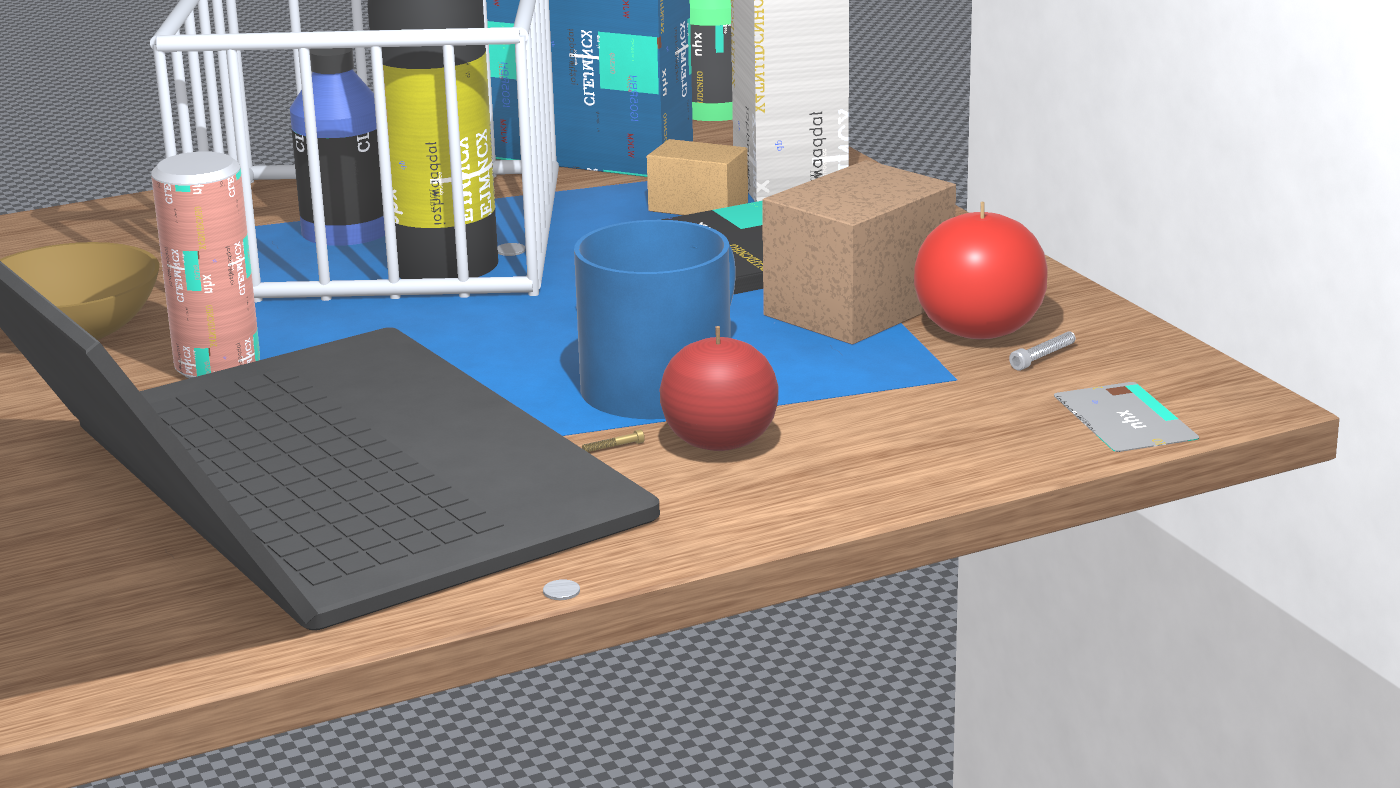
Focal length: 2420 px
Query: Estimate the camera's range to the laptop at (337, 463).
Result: around 1.35 m
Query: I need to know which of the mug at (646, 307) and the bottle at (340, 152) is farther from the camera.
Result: the bottle
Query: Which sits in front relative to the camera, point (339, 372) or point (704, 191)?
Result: point (339, 372)
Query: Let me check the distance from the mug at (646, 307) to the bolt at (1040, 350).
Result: around 0.26 m
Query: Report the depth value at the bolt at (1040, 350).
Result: around 1.49 m
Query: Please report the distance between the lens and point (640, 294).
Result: around 1.40 m
